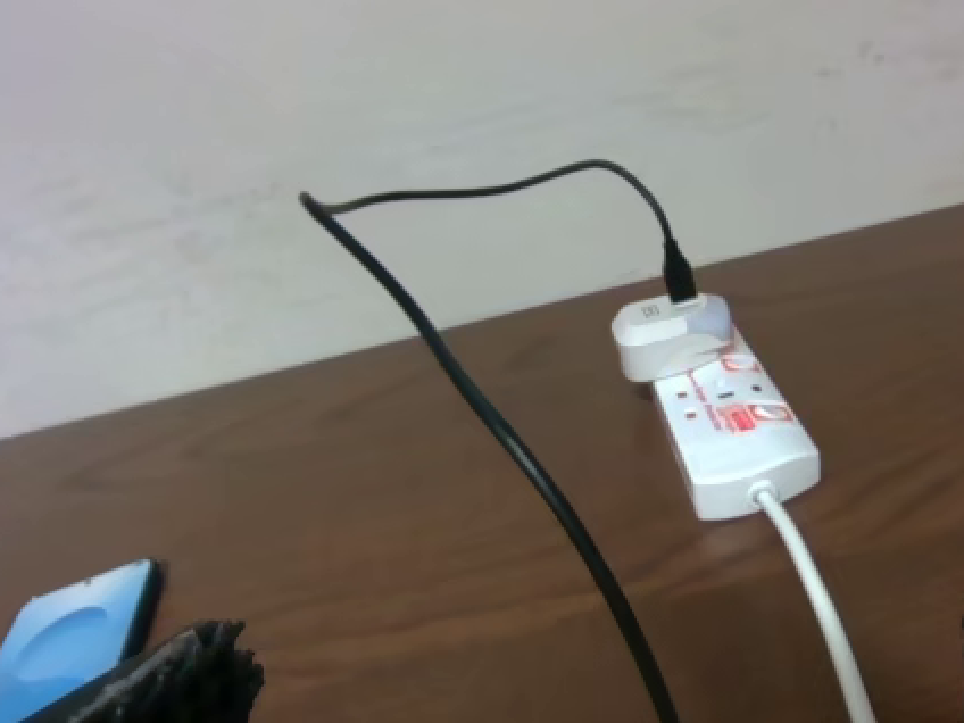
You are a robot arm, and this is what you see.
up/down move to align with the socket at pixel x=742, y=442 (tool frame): down by 0.10 metres
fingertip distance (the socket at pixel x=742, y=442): 0.28 metres
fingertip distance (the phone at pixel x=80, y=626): 0.39 metres
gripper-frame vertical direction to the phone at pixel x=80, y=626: down
